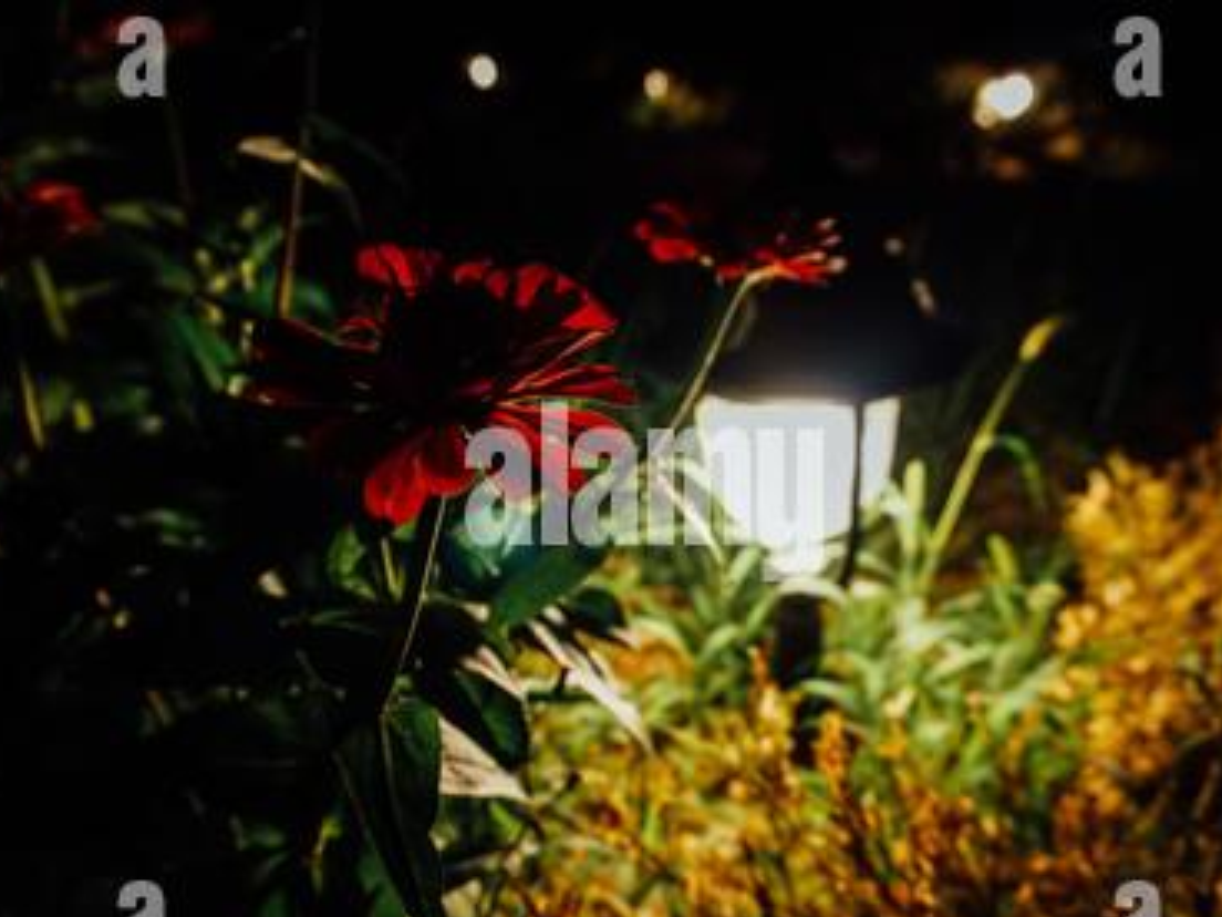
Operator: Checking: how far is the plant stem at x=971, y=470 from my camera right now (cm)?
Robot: Around 96.2 cm
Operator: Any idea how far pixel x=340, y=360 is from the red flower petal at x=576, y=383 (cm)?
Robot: Around 5.7 cm
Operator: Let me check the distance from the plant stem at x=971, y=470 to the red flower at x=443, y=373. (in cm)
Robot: Around 61.9 cm
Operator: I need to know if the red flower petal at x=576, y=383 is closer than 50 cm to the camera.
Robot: Yes
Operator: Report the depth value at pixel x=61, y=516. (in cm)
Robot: Around 55.3 cm
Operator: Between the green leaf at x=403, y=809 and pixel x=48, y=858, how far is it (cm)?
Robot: Around 14.2 cm
